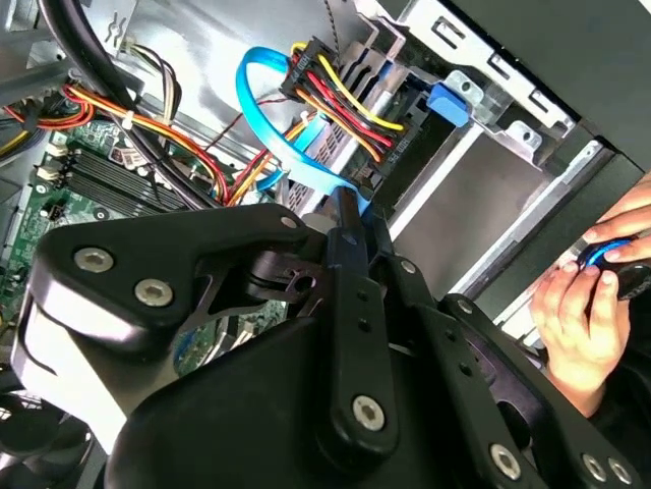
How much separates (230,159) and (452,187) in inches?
6.69

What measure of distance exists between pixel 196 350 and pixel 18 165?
19.7cm

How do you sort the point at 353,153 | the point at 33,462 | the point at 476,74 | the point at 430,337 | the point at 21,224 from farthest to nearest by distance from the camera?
the point at 21,224 > the point at 33,462 > the point at 353,153 > the point at 476,74 > the point at 430,337

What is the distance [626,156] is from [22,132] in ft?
1.146

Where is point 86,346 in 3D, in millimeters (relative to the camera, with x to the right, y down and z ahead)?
(-40, 18, 67)

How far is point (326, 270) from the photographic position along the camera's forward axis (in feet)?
0.342

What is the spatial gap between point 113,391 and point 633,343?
2.050ft

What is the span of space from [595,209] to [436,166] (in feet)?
0.226

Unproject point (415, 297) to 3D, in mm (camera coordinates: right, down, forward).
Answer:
(25, 15, 112)

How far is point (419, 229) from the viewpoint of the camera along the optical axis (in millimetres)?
289

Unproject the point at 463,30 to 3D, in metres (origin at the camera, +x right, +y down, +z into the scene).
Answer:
(0.047, -0.071, 0.134)

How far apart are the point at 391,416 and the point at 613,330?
16.12 inches

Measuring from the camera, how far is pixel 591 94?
145 mm

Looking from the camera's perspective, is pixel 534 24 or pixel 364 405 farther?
pixel 534 24

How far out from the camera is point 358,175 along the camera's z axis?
17.8 centimetres

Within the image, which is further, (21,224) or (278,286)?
(21,224)

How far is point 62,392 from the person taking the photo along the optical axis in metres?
0.073

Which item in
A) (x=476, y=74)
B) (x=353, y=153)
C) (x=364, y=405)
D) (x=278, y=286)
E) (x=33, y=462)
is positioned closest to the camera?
(x=364, y=405)

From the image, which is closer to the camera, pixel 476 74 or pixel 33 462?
pixel 476 74

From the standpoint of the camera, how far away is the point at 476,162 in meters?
0.257

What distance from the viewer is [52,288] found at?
65 millimetres

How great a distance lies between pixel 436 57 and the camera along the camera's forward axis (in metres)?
0.156

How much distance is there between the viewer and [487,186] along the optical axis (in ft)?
0.777
